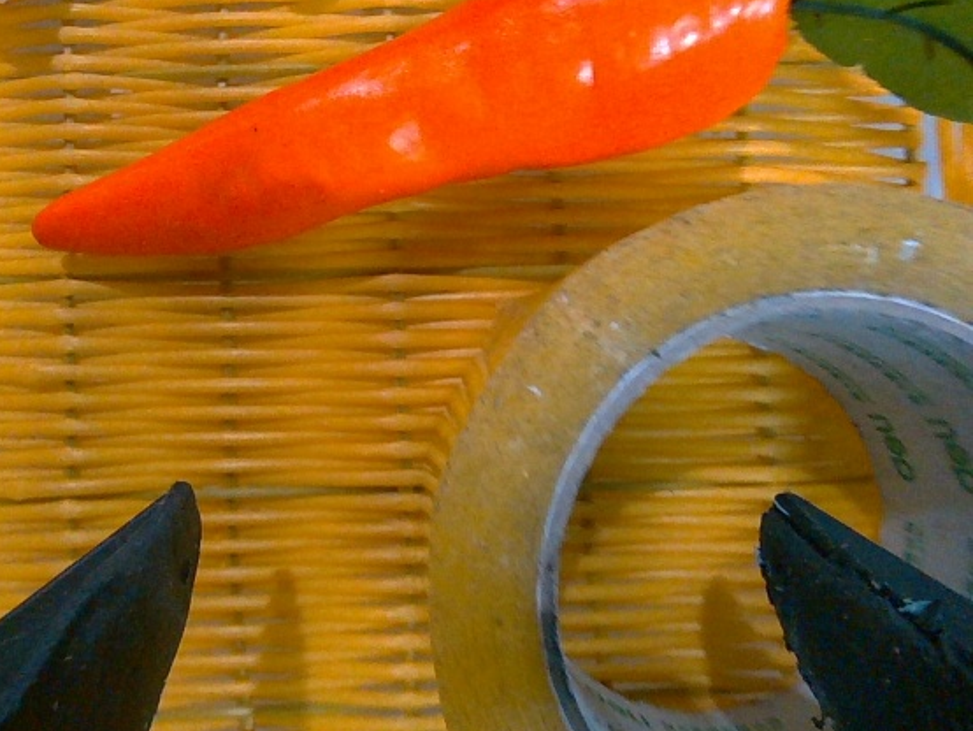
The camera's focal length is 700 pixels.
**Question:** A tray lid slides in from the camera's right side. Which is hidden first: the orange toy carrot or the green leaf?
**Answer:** The green leaf.

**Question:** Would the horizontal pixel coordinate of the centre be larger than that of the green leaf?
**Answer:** No.

